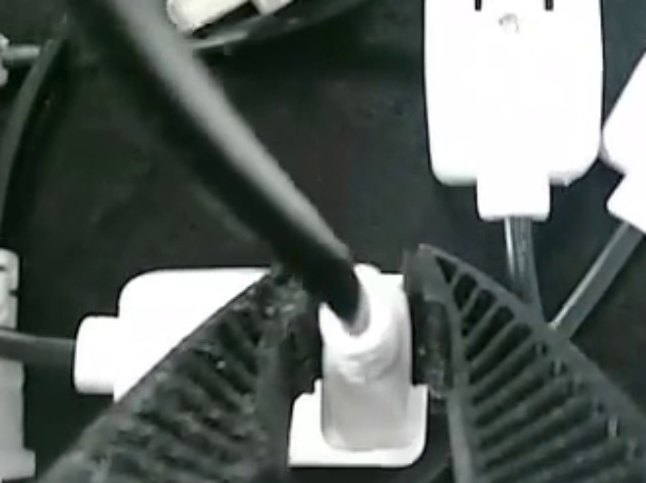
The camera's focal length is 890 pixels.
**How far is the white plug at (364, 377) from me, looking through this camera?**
12 cm.

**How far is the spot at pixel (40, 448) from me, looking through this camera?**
17 cm.

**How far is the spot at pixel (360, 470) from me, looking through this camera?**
16 cm.

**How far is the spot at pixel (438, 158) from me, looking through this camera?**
15 cm.

